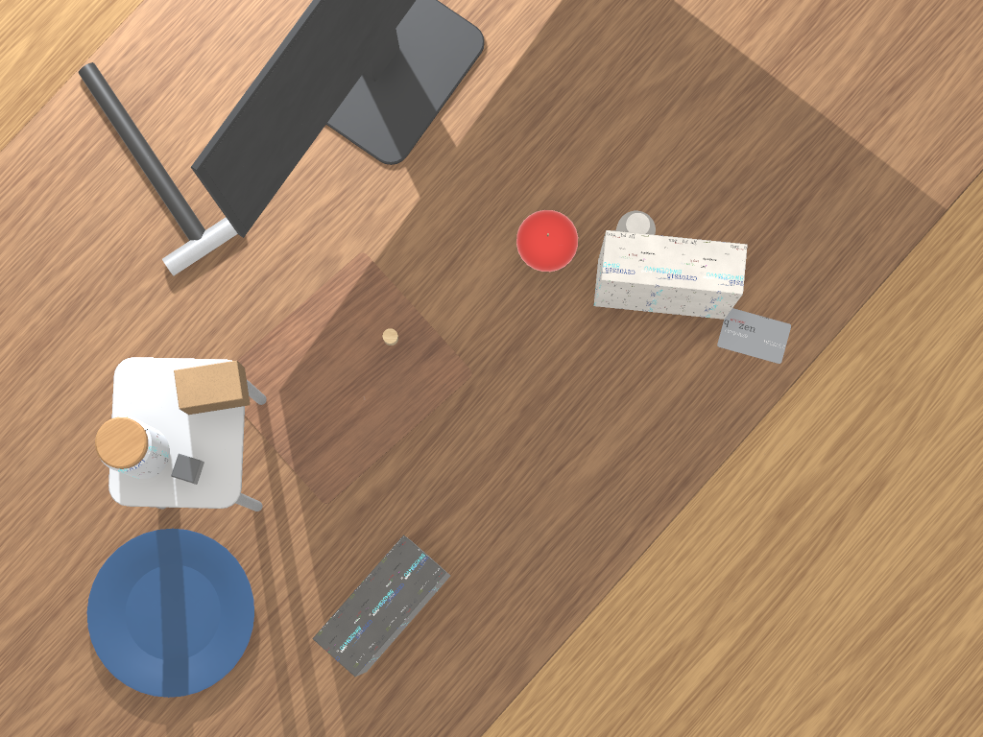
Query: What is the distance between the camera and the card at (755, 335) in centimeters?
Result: 260 cm.
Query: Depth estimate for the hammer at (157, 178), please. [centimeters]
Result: 261 cm.
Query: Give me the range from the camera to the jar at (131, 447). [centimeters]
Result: 216 cm.
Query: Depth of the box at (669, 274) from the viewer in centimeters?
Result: 240 cm.
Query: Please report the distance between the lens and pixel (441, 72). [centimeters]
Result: 264 cm.
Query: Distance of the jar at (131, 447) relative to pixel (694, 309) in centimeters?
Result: 77 cm.
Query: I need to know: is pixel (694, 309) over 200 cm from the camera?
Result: Yes.
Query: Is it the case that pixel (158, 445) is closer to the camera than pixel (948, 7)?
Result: Yes.
